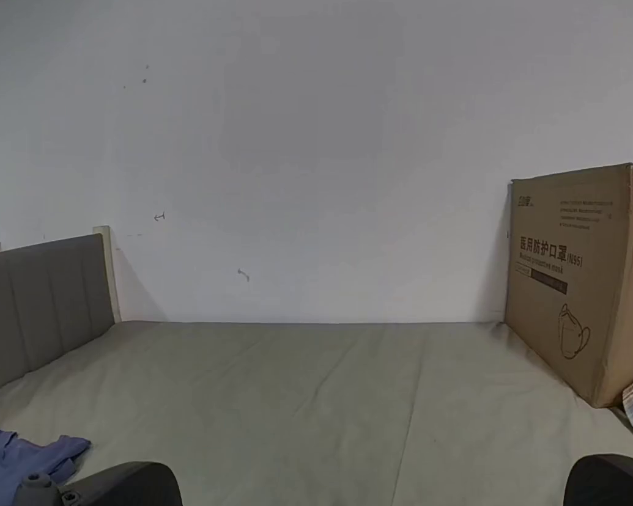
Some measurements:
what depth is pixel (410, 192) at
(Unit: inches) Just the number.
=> 43.0
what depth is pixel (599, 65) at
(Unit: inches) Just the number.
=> 35.1
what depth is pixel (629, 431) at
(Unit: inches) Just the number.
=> 15.3
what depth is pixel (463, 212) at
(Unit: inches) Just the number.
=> 42.2
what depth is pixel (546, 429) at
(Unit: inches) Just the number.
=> 18.2
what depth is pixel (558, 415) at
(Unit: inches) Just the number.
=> 19.4
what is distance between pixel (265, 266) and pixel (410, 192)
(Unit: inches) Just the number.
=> 21.5
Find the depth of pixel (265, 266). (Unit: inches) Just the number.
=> 47.2
